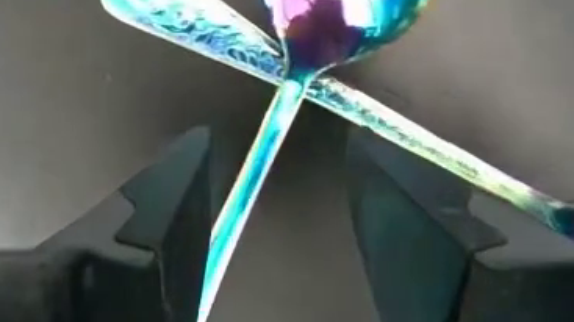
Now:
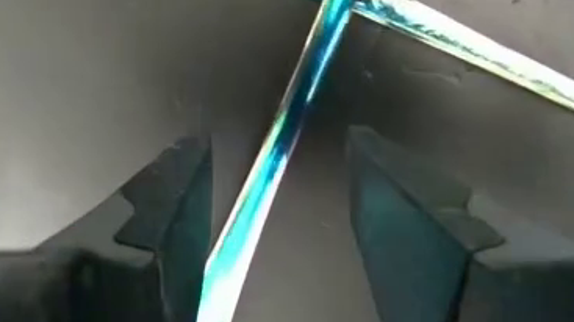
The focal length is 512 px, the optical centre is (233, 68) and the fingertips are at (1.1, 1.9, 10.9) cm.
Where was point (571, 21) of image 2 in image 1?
[491, 115]
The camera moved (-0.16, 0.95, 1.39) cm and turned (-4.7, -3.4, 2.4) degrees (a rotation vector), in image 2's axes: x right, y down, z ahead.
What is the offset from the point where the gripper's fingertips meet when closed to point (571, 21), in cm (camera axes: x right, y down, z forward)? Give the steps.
Same point in image 1: (491, 115)
Lens distortion: small
Without the rotation = (491, 115) rotated by (4.7, 3.4, -2.4) degrees = (530, 62)
Parallax in x = 530 - 571 = -41 px
Pixels from centre = 530 - 233 = 297 px
Depth = (focal length · move right - pixels from centre · move ahead) / parallax = (512 · (-0.16) - 297 · 1.39) / (-41) = (-81.92 - 412.83) / (-41) = -494.75 / (-41) = 12.1 cm
Right of the camera = (x - centre x) · depth / focal length = (571 - 233) · 12.1 / 512 = 8.0 cm
Down from the camera = (y - centre y) · depth / focal length = (21 - 68) · 12.1 / 512 = -1.1 cm
From the fingertips = (right, down, depth) - fingertips = (8.0, -1.1, 12.1) - (1.1, 1.9, 10.9) = (6.9, -3.0, 1.2) cm
Between the fingers? no
